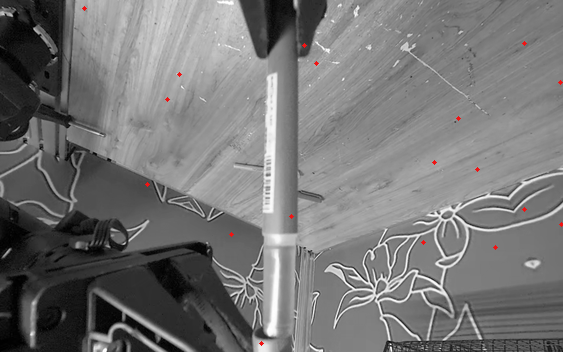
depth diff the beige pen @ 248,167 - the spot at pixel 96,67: 139 millimetres.
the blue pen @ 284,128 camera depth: 83 millimetres.
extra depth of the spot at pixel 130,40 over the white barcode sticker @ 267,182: 300 millimetres.
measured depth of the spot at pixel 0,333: 91 millimetres.
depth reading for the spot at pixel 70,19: 368 millimetres.
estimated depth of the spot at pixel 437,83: 376 millimetres.
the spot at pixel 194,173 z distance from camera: 606 millimetres.
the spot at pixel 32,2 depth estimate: 343 millimetres.
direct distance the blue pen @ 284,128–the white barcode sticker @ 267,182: 16 millimetres.
